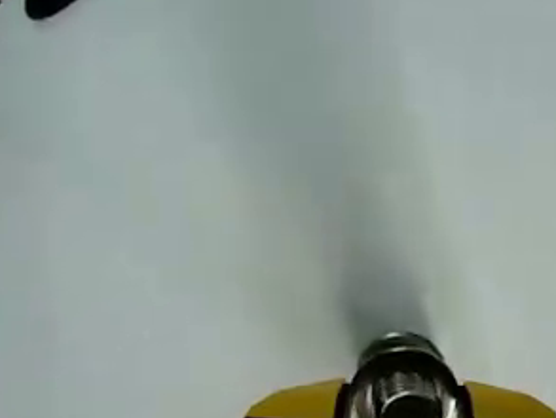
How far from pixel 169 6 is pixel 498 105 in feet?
0.680

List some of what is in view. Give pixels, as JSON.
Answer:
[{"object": "thick metal ring", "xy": [403, 394]}]

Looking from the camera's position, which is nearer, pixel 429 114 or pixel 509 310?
pixel 509 310

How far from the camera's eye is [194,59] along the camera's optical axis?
21.8 centimetres

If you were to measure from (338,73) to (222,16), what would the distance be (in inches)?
3.31

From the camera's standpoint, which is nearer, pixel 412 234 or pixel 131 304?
pixel 412 234

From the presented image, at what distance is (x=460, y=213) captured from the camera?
0.538 feet

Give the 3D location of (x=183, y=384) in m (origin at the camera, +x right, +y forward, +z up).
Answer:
(-0.051, 0.184, -0.085)

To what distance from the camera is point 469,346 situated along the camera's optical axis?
152 mm

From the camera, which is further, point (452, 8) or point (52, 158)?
point (52, 158)

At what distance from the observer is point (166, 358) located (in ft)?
0.621

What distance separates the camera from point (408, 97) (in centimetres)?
18.0

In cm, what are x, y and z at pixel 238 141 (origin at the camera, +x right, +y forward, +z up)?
(-2.1, 19.9, 3.3)

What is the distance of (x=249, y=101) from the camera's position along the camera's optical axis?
202mm

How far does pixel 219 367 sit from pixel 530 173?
0.567 ft

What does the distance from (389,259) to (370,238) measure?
12mm

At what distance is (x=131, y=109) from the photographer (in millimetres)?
223

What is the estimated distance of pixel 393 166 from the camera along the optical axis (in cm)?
17.6
